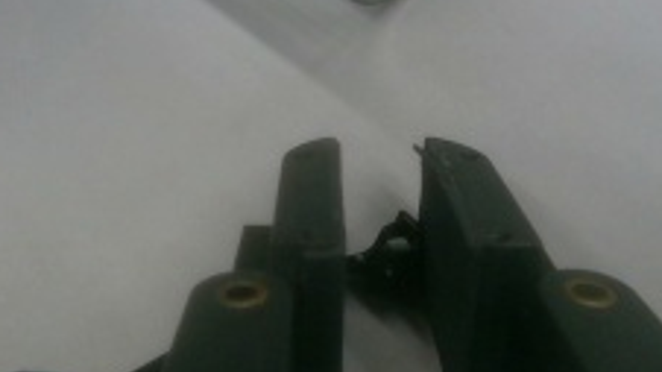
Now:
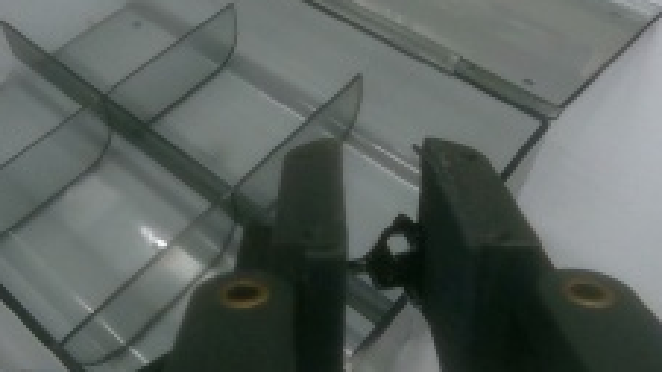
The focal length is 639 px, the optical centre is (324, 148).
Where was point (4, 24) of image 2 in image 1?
out of view
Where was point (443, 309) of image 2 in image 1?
on the gripper
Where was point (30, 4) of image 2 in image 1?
out of view
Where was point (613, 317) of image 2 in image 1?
on the gripper
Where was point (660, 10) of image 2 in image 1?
out of view
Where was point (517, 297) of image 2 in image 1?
on the gripper
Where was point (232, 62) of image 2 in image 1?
out of view
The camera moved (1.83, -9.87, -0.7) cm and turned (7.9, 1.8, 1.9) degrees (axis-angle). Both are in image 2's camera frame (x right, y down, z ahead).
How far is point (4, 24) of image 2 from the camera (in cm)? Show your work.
Match in image 1: out of view, so can't triangulate
Depth by eye ≈ 22.9 cm
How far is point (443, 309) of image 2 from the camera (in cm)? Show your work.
Match in image 1: it moves with the camera, so can't triangulate
Depth by eye ≈ 8.3 cm
